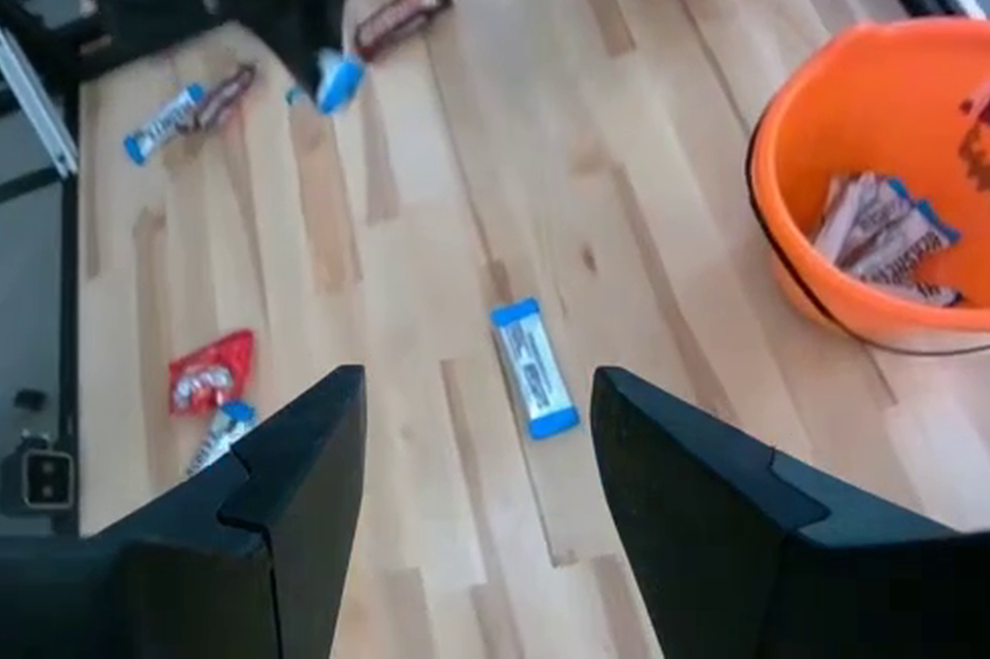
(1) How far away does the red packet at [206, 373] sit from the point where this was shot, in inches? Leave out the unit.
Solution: 20.5
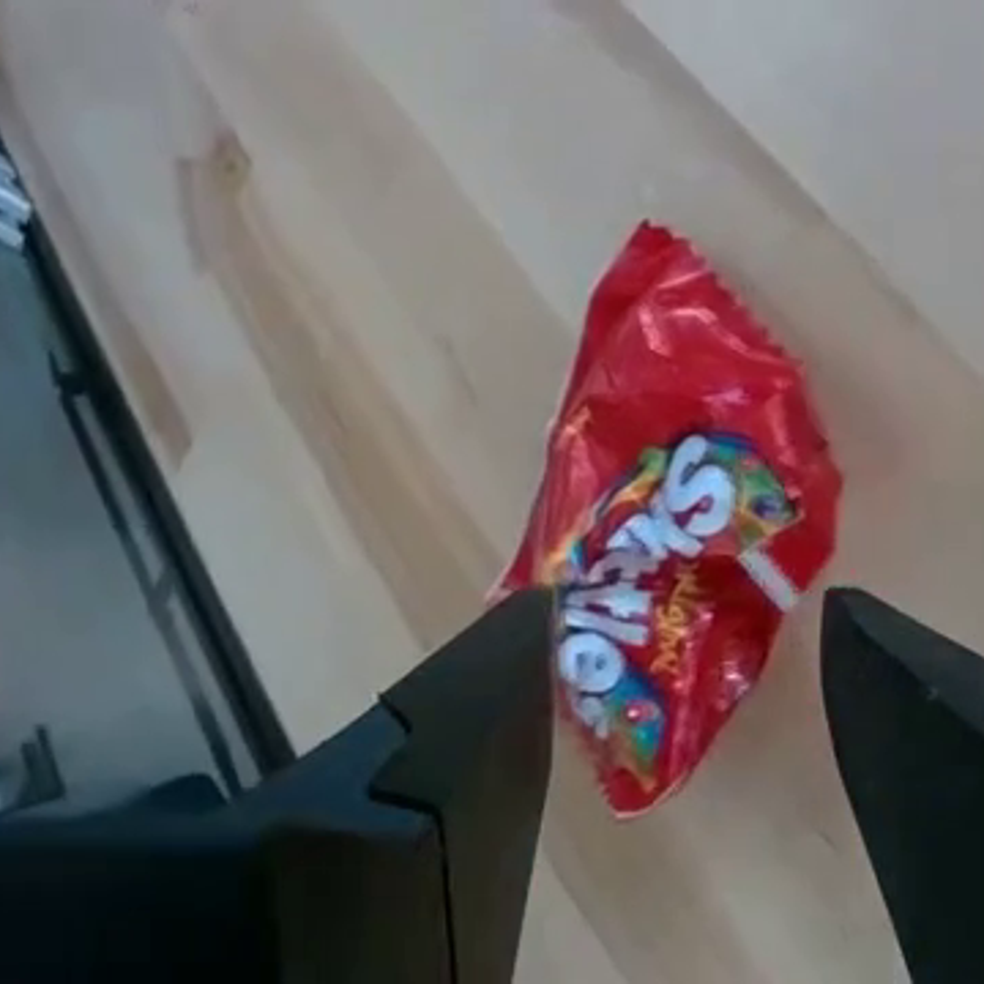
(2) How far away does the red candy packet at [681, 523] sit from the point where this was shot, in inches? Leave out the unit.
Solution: 5.1
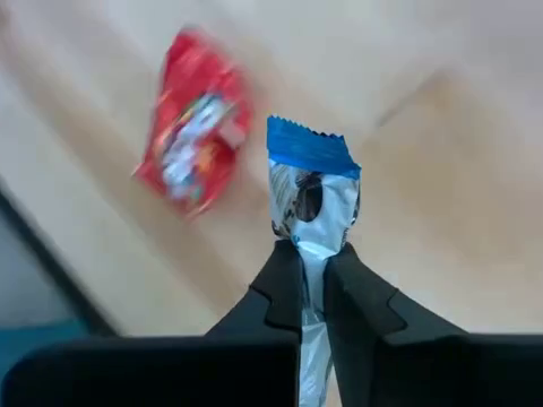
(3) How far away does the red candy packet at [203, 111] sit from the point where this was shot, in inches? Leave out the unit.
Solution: 6.6
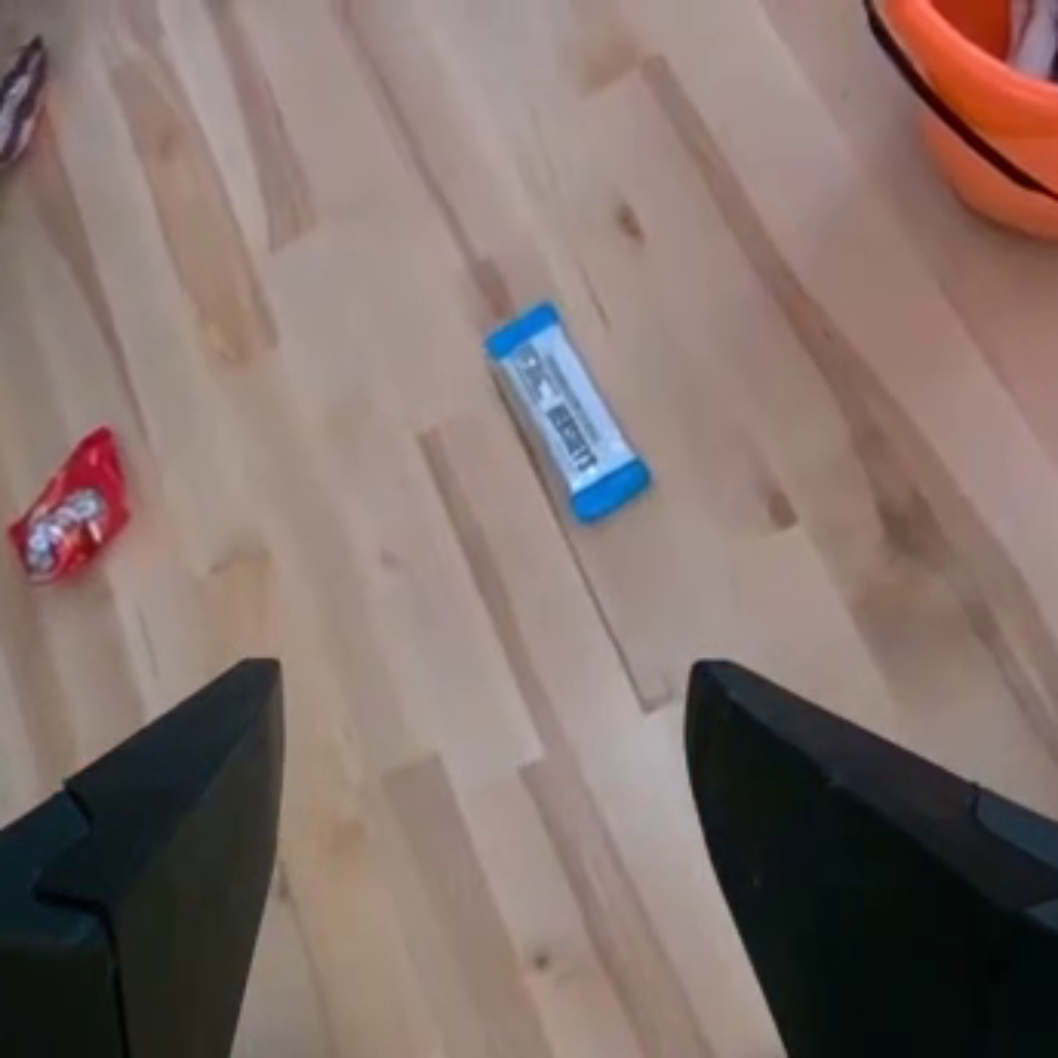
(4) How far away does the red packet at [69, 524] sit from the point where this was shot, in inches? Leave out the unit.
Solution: 20.2
